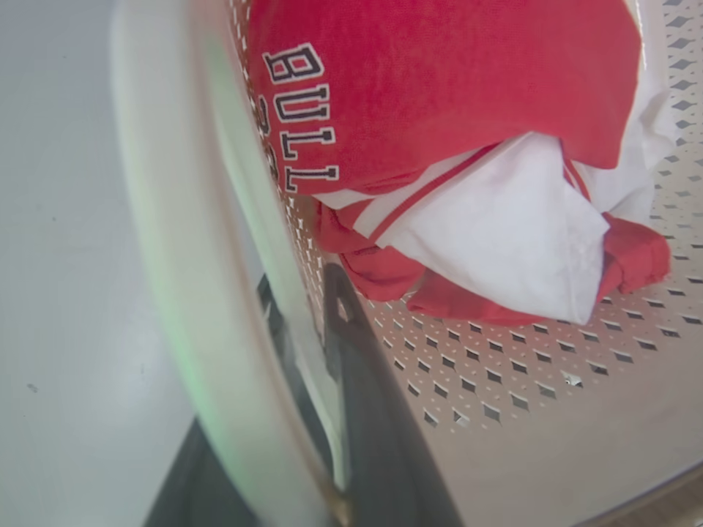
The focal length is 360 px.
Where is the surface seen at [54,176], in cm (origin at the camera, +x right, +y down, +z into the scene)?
(-31.1, -9.2, 34.1)

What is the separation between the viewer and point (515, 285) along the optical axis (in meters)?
0.16

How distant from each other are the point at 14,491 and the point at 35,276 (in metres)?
0.30

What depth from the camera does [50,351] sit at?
369 millimetres

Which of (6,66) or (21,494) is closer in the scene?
(6,66)

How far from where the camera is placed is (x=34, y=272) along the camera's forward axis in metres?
0.35

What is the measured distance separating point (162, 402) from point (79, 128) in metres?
0.32

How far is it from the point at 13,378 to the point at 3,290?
0.11 metres

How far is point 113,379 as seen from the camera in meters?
0.39

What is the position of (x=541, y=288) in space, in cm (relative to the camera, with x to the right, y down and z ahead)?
(8.2, 1.1, 16.3)

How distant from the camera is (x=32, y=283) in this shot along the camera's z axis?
34.9 centimetres

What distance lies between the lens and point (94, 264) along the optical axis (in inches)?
14.29

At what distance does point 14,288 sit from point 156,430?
235mm

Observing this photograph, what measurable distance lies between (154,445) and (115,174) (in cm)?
33.9

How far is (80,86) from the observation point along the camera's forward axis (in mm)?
323

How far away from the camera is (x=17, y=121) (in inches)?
12.55

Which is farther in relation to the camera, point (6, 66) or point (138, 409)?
point (138, 409)

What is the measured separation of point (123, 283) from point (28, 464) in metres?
0.28

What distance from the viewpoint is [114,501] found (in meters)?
0.45

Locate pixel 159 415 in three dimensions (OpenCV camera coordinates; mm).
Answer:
(-237, 189, 427)
